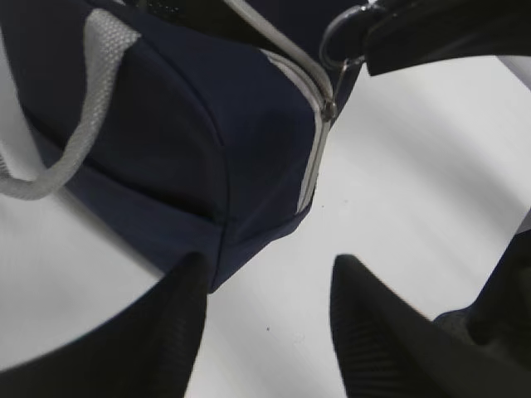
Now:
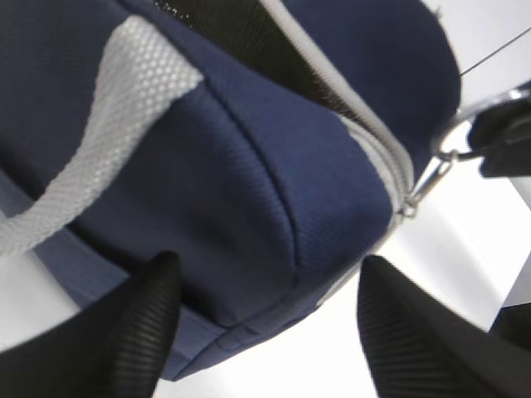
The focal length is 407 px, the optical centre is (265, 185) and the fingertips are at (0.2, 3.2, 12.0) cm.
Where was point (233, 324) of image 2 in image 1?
[224, 219]
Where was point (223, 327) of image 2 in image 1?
[220, 224]
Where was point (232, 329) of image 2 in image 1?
[226, 224]
